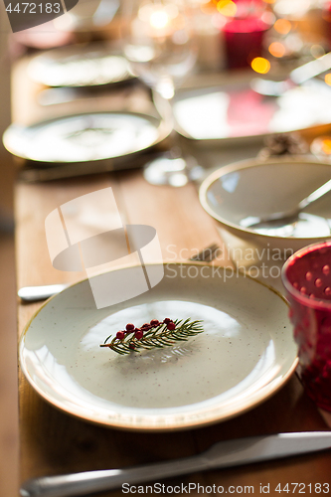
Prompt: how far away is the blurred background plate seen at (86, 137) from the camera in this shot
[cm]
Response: 121.4 cm

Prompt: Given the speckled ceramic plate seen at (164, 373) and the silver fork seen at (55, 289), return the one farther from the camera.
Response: the silver fork

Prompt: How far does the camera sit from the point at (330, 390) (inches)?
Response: 25.6 in

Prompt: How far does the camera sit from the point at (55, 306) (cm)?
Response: 75.1 cm

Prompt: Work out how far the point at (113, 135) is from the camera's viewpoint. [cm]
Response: 121.3 cm

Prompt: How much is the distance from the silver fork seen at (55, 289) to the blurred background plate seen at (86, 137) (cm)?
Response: 44.3 cm

